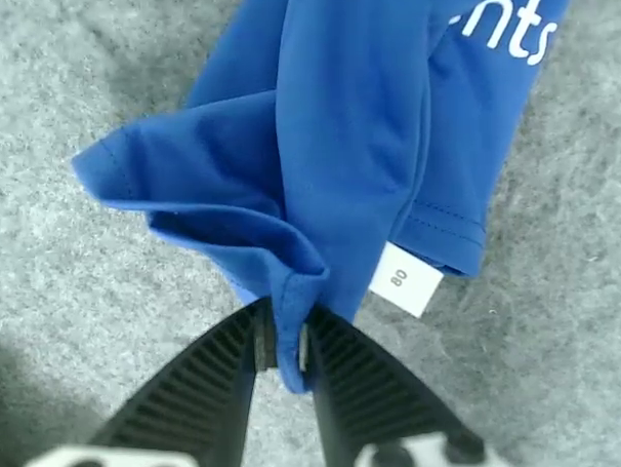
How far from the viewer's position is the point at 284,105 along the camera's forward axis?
0.459ft

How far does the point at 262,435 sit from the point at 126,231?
0.12 metres

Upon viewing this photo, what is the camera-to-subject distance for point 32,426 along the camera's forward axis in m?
0.23

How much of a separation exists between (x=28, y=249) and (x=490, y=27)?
0.628 ft

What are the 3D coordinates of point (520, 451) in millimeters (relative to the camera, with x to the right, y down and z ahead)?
(106, 110, 236)

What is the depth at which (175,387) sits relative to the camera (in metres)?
0.09

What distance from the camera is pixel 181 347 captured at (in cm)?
21.0

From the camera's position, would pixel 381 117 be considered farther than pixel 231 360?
Yes

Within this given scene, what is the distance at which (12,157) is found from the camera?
0.580 feet

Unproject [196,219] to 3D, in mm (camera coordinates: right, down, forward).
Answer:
(-36, -5, 147)

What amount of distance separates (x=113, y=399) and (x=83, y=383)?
0.62 inches

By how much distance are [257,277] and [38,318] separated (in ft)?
0.39

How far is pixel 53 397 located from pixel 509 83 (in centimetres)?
23.5

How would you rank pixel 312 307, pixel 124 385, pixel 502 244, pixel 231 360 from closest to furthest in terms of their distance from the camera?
pixel 231 360 < pixel 312 307 < pixel 502 244 < pixel 124 385

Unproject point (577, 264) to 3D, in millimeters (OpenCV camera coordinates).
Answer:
(113, 13, 196)

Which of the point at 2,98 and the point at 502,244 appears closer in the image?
the point at 2,98

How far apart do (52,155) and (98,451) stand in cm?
13.7

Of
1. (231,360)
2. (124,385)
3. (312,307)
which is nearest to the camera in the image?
(231,360)

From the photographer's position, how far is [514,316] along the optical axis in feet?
0.67

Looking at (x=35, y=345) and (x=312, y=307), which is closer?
(x=312, y=307)

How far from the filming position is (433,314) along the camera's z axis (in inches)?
8.06

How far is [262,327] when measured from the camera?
12.3cm

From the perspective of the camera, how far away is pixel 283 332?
0.13 m
